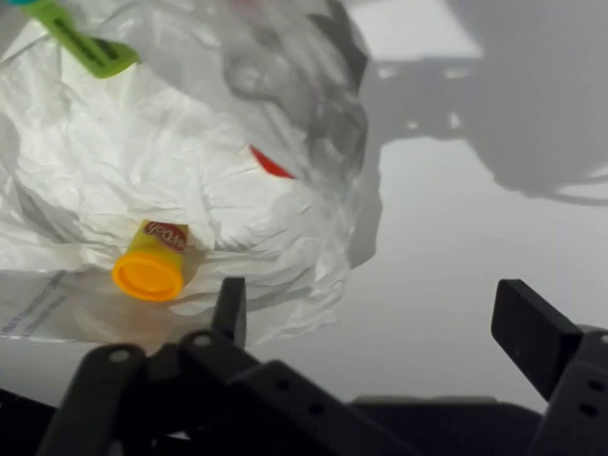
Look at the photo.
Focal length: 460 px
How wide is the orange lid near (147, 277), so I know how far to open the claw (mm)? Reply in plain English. A grasp on the orange lid near (147, 277) requires a jaw opening of about 52 millimeters.
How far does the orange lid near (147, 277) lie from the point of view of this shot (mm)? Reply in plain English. Relative to the camera, the orange lid near (147, 277) sits at a depth of 347 millimeters.
